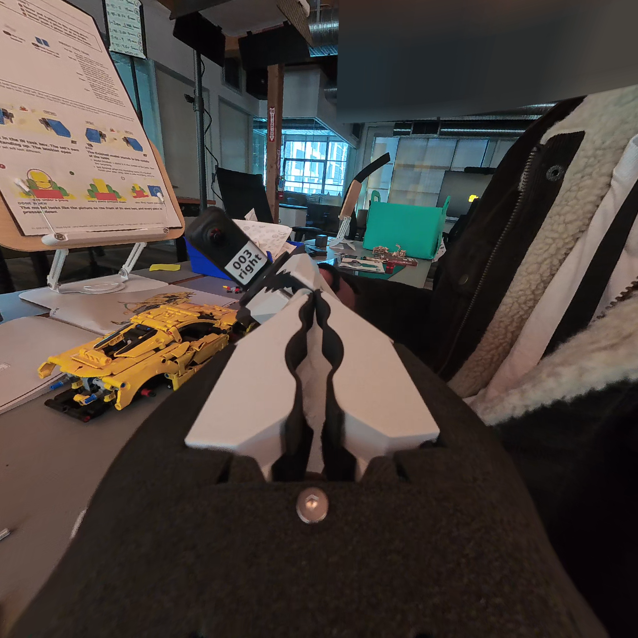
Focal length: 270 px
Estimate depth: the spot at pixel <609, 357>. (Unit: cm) Maybe 9.2 cm.
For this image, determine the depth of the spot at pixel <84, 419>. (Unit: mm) 260 mm from the camera.
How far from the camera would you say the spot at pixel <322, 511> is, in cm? Maybe 5.2 cm.
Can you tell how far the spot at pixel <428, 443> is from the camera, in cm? Depth: 6.5 cm.
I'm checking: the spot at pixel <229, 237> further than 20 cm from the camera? yes
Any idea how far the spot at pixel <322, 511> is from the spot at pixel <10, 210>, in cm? That's roughly 60.8 cm.
